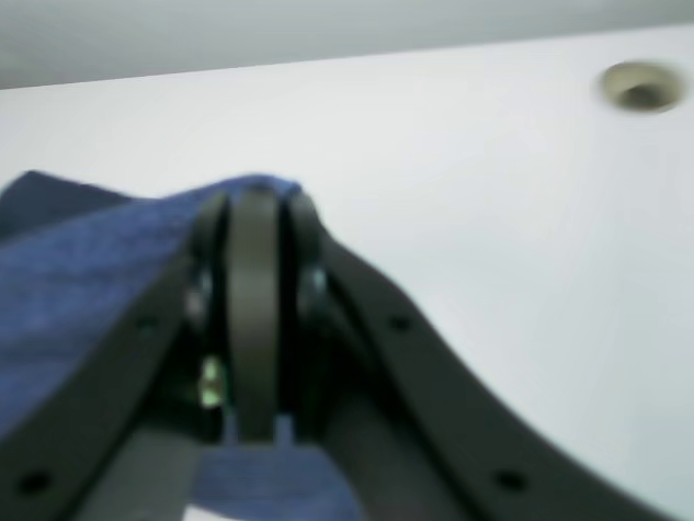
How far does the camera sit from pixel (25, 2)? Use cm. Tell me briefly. Along the camera's viewing axis, pixel (25, 2) is 63.9 centimeters out.
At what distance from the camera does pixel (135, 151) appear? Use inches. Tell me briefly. Along the camera's viewing axis, pixel (135, 151) is 22.2 inches out.
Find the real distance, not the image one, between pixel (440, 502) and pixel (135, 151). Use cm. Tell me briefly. From pixel (440, 502) to pixel (135, 151) it is 56.0 centimeters.
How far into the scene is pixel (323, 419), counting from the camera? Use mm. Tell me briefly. The camera sees pixel (323, 419) at a depth of 101 millimeters.
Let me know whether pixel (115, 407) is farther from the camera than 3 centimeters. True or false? true
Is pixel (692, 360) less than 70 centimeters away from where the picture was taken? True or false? true
